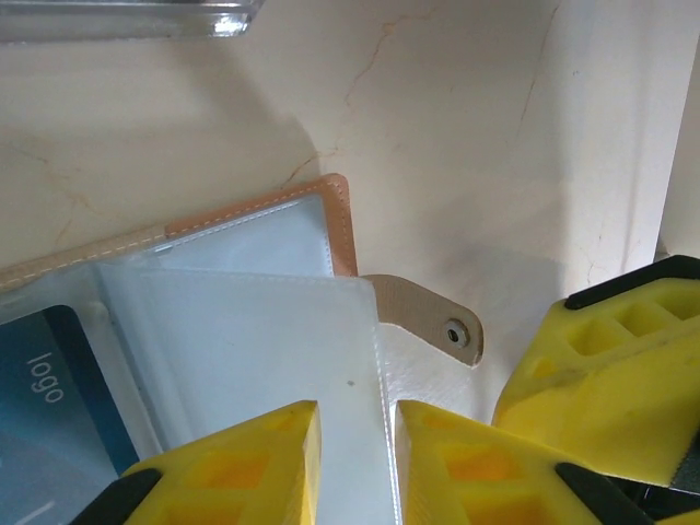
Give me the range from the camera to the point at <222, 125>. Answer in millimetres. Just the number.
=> 111
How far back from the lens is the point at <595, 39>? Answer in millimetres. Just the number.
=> 246
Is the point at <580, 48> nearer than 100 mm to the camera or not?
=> no
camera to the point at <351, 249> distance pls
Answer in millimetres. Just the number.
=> 143
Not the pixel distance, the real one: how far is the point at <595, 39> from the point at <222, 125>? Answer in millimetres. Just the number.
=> 239
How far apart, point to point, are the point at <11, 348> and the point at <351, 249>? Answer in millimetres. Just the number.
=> 92
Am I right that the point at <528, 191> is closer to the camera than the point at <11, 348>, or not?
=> no
